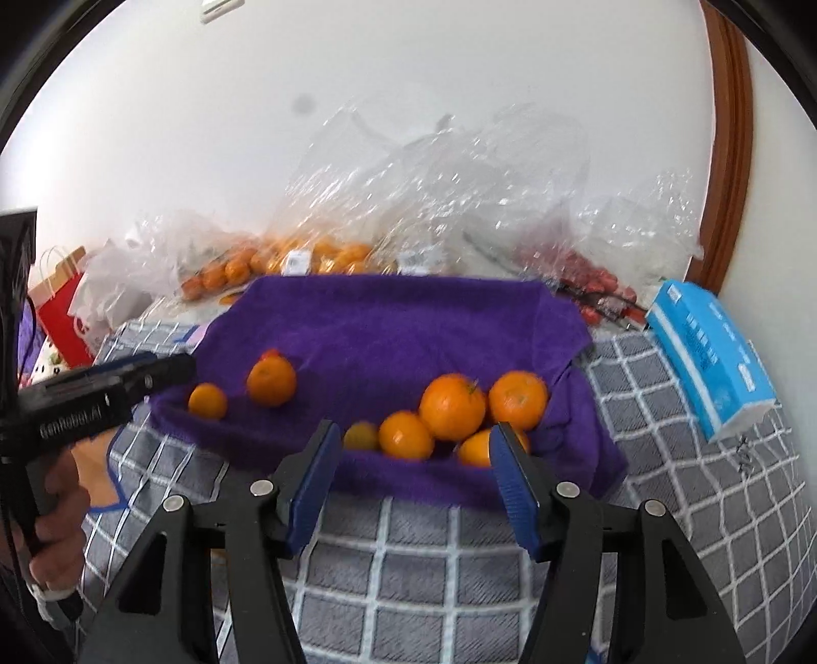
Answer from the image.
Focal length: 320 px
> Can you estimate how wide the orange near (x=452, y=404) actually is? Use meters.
0.041 m
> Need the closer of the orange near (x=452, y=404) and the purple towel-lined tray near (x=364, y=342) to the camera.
the orange
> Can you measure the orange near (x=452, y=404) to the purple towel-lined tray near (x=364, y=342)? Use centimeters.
13.0 cm
